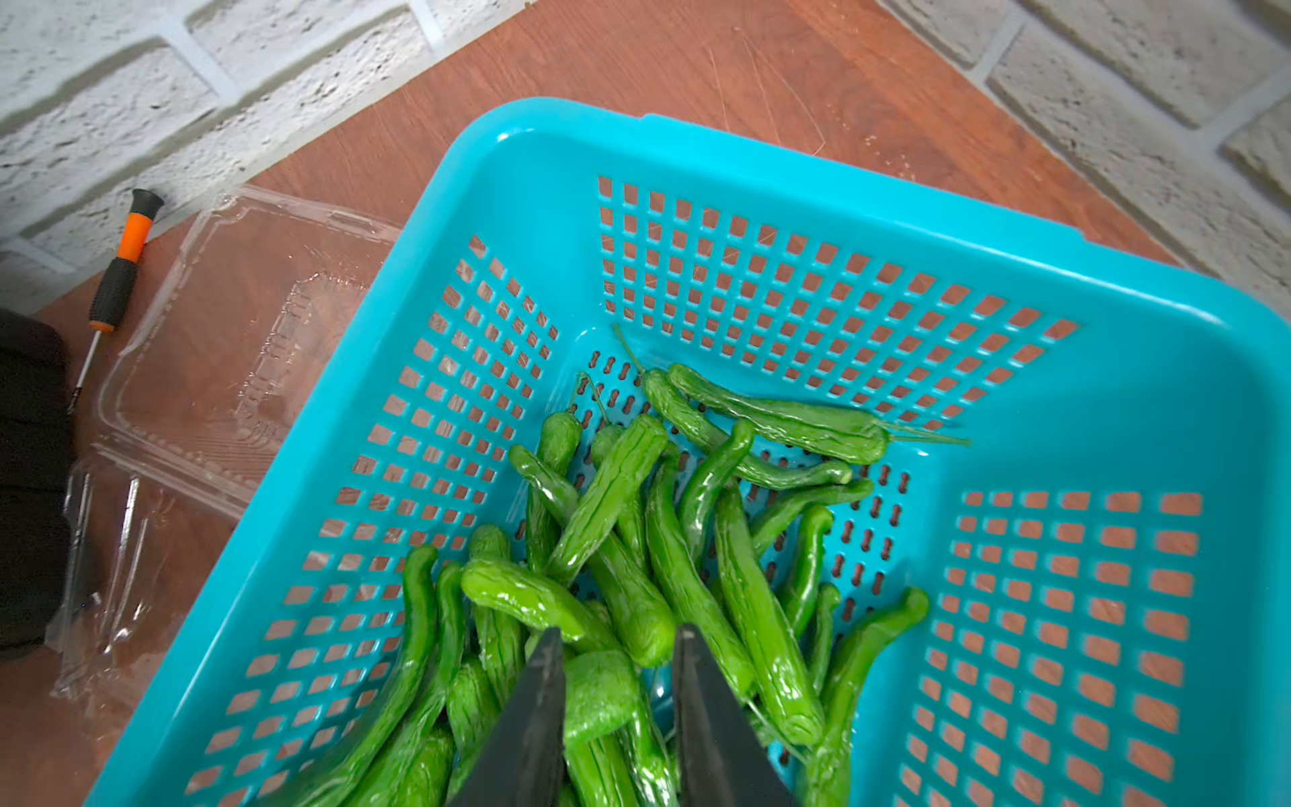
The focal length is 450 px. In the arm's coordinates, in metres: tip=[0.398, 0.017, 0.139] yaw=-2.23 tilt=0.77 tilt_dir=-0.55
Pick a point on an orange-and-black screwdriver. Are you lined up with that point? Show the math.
Orange-and-black screwdriver: pixel (122, 273)
Going straight down, the gripper lands at: (654, 614)
Gap right in the image ≈ -0.344 m
Gap up in the image ≈ 0.178 m
Image right, in the arm's axes = (cos(yaw), sin(yaw)) = (cos(-2.23), sin(-2.23)) = (-0.612, -0.790)
Image up, in the arm's axes = (-sin(yaw), cos(yaw)) = (0.790, -0.612)
Move = gap right * image right + gap up * image up = -0.344 * (-0.612, -0.790) + 0.178 * (0.790, -0.612) = (0.351, 0.163) m
Target = tip + move = (0.398, 0.017) + (0.351, 0.163) = (0.749, 0.180) m
Distance to move = sqrt(0.351^2 + 0.163^2) = 0.387 m
Lined up (within 0.02 m)? 0.387 >= 0.02, so no
